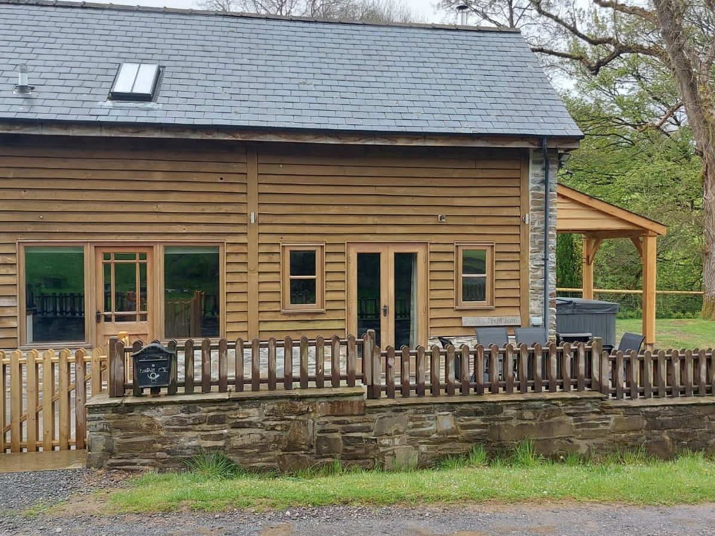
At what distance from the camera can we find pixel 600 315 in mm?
12293

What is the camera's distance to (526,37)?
2180 cm

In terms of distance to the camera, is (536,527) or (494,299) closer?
(536,527)

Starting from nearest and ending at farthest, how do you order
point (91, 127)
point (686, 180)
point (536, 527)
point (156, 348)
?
point (536, 527)
point (156, 348)
point (91, 127)
point (686, 180)

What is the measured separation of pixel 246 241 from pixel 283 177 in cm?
116

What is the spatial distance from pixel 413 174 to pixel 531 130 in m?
2.01

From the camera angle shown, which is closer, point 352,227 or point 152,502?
point 152,502

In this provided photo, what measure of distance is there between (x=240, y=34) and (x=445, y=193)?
223 inches

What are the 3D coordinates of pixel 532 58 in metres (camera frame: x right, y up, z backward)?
(3.50, 4.19, -12.89)

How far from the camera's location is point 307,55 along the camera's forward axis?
1244 centimetres

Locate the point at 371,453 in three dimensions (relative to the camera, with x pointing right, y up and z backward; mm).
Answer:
(148, -1930, -6757)

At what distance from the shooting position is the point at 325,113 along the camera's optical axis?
10.3m

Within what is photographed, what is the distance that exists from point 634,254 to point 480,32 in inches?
568

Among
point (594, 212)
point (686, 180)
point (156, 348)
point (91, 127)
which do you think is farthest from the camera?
point (686, 180)

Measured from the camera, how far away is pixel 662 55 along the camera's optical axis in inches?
725

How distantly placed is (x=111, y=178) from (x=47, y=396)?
4.24m

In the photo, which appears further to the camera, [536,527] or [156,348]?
[156,348]

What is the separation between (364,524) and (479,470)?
5.81 feet

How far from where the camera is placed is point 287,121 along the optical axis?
9954 mm

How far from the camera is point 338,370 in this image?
6.89 meters

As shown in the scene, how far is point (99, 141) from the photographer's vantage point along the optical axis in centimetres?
986

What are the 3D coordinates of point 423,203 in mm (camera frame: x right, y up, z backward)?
(1074, 1042, -10545)

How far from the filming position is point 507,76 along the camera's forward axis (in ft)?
39.9
